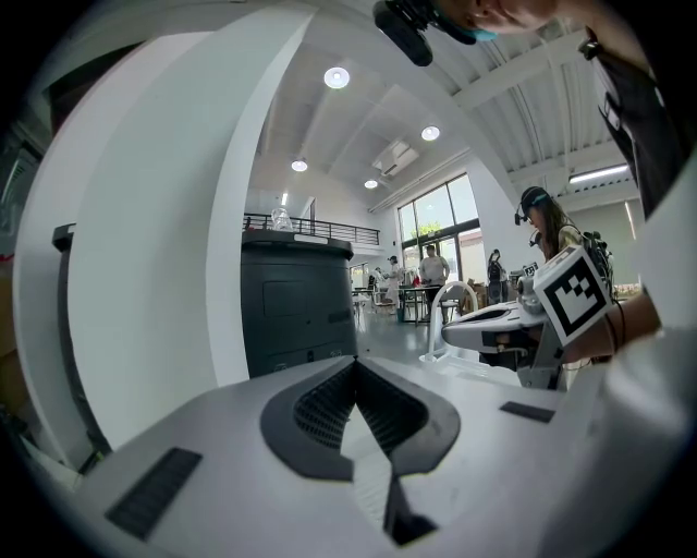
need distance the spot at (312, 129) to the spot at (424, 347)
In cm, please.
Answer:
574
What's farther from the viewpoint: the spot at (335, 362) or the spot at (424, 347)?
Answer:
spot at (424, 347)
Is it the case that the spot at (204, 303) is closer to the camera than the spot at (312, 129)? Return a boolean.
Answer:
true
